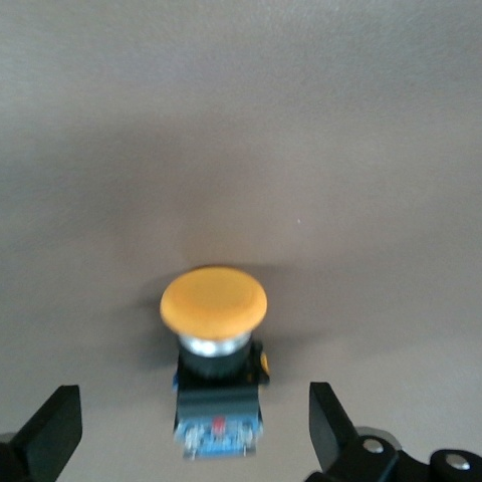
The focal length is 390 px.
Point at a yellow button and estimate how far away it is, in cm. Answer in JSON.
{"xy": [213, 301], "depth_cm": 14.0}
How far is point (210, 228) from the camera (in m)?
0.150
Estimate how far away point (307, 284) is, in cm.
16.4
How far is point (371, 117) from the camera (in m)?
0.136
